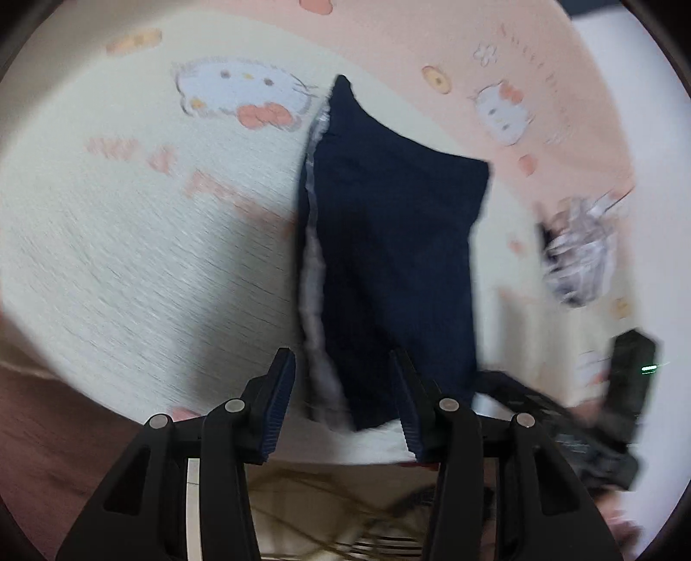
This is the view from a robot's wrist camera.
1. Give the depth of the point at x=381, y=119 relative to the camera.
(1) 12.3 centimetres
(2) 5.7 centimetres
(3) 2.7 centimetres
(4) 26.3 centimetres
4
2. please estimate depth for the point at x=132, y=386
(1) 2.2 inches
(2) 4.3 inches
2
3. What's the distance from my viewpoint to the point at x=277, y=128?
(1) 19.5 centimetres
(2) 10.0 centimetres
1
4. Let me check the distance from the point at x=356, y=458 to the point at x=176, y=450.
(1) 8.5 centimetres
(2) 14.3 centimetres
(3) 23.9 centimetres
2
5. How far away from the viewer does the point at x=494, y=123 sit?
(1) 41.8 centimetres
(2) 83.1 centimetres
1
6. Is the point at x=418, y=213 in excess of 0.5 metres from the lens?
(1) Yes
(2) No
2
